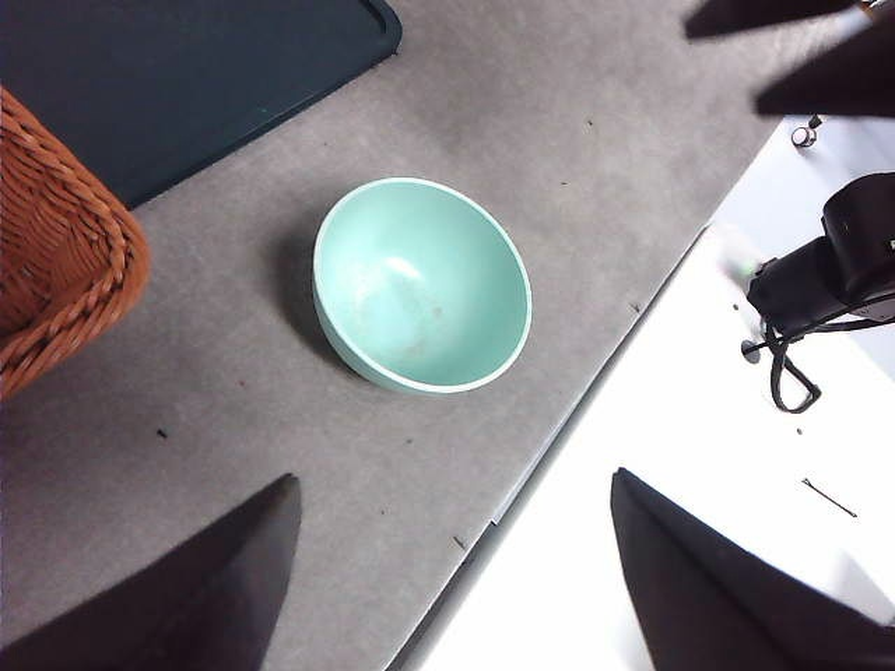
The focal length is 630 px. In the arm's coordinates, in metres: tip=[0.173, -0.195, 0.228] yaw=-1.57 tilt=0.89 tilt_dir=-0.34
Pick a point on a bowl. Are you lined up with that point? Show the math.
Bowl: at (421, 280)
Where the gripper would land if it went straight down: (292, 589)
Gap right in the image ≈ 0.053 m
Gap up in the image ≈ 0.169 m
Image right, in the arm's axes = (cos(yaw), sin(yaw)) = (cos(-1.57), sin(-1.57)) = (0.001, -1.000)
Image up, in the arm's axes = (-sin(yaw), cos(yaw)) = (1.000, 0.001)
Move = gap right × image right + gap up × image up = 0.053 × (0.001, -1.000) + 0.169 × (1.000, 0.001) = (0.169, -0.053) m
Goal = tip + move = (0.173, -0.195) + (0.169, -0.053) = (0.342, -0.248) m
Distance to move = √(0.169² + (-0.053)²) = 0.177 m
Lined up (within 0.02 m)? 0.177 ≥ 0.02, so no
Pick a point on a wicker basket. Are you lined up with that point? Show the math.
Wicker basket: at (73, 248)
Where the gripper would land if it went straight down: (292, 589)
Gap right in the image ≈ -0.113 m
Gap up in the image ≈ 0.125 m
Image right, in the arm's axes = (cos(yaw), sin(yaw)) = (cos(-1.57), sin(-1.57)) = (0.001, -1.000)
Image up, in the arm's axes = (-sin(yaw), cos(yaw)) = (1.000, 0.001)
Move = gap right × image right + gap up × image up = -0.113 × (0.001, -1.000) + 0.125 × (1.000, 0.001) = (0.125, 0.113) m
Goal = tip + move = (0.173, -0.195) + (0.125, 0.113) = (0.298, -0.082) m
Distance to move = √(0.125² + 0.113²) = 0.169 m
Lined up (within 0.02 m)? 0.169 ≥ 0.02, so no
